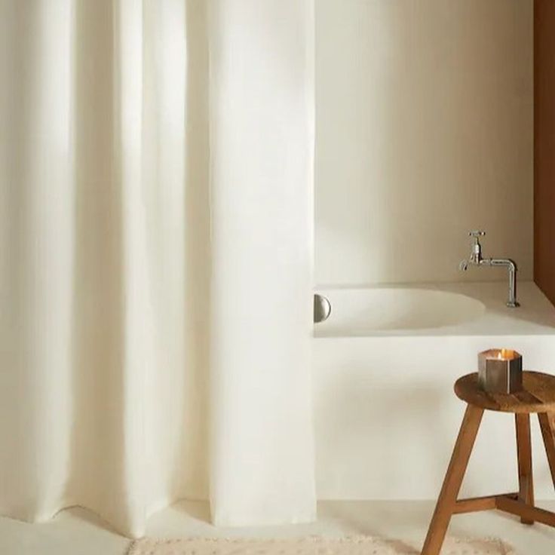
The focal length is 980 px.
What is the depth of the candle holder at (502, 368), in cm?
240.8
